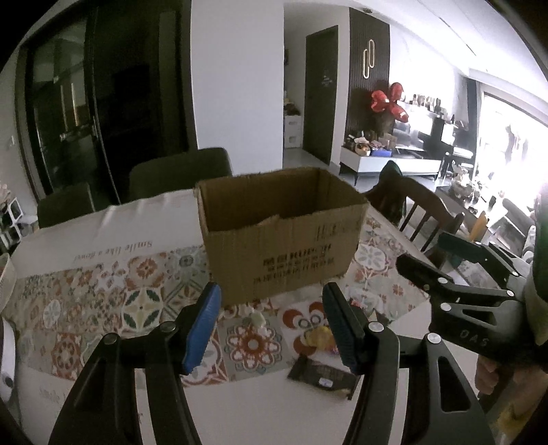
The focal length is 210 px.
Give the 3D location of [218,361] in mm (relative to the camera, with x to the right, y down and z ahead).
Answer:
(-73, 177, 244)

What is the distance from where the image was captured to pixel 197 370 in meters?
0.231

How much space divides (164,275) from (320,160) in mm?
3086

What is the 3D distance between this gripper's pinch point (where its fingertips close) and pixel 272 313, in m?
0.200

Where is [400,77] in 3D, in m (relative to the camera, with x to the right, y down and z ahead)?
(1.778, -2.128, 1.881)

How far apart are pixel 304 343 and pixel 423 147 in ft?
12.639

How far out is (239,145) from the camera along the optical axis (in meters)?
1.340

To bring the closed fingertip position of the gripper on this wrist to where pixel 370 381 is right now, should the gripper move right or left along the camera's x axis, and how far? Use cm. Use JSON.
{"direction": "right", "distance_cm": 3.2}

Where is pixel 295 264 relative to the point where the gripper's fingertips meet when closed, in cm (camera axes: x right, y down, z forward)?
(3.4, 1.0, 16.7)

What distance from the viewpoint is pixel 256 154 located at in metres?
1.422

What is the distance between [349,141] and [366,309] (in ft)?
8.026

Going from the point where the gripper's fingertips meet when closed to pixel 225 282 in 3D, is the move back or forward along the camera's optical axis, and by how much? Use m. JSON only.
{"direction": "forward", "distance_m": 0.143}

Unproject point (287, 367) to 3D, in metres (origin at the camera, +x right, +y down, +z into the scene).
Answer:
(0.022, 0.180, 0.240)

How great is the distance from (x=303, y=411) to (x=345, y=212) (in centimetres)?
26.5

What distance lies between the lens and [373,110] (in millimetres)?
2069

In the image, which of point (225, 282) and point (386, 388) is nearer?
point (386, 388)

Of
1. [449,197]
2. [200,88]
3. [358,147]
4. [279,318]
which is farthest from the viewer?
[358,147]

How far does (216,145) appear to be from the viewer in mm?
1284

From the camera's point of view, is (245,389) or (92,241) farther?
(92,241)

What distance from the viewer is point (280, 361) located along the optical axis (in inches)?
9.74

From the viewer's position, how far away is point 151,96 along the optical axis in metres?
1.068

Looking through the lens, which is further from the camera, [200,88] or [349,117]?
[349,117]

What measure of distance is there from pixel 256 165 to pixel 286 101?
2721 mm

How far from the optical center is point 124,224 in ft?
1.638

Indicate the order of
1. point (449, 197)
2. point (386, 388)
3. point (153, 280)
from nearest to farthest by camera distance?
point (386, 388)
point (153, 280)
point (449, 197)

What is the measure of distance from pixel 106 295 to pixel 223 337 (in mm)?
263

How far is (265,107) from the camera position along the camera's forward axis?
1.232m
